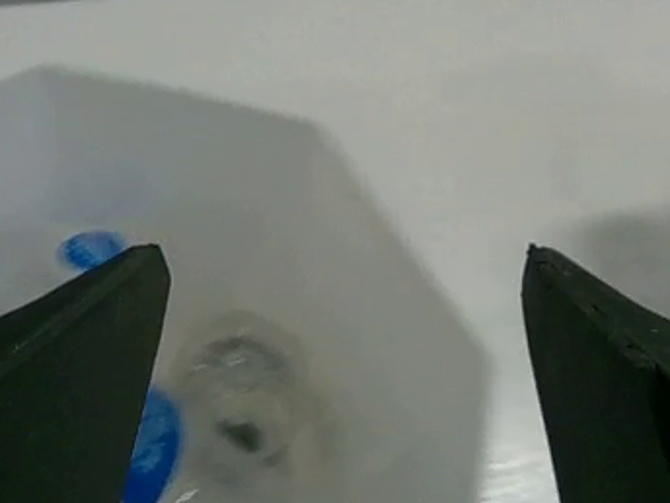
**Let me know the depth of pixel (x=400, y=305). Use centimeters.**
23.3 cm

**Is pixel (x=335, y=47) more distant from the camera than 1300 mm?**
Nope

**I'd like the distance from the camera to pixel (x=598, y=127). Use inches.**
22.9 in

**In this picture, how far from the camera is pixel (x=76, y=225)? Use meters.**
0.283 m

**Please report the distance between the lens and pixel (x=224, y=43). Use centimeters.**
57.6 cm

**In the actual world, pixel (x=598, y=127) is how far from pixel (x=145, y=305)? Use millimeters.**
510 mm

